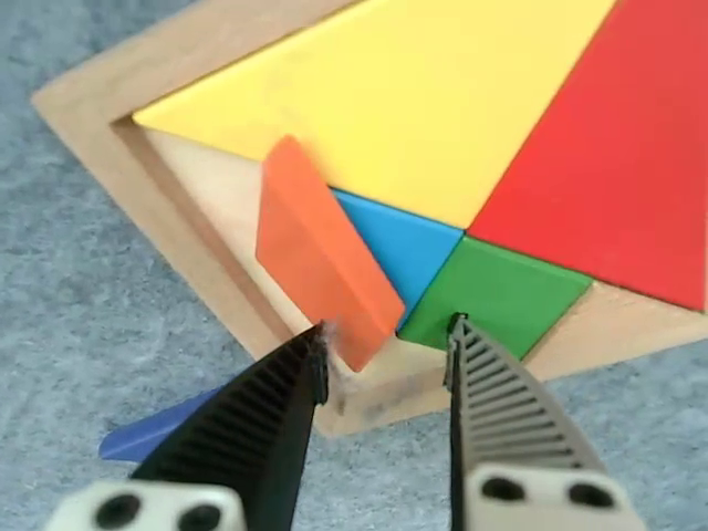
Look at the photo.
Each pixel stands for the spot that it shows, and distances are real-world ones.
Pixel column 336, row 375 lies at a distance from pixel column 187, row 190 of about 6.9 cm.
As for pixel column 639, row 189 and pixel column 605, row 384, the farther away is pixel column 605, row 384.
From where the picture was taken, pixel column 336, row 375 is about 14.5 cm away.
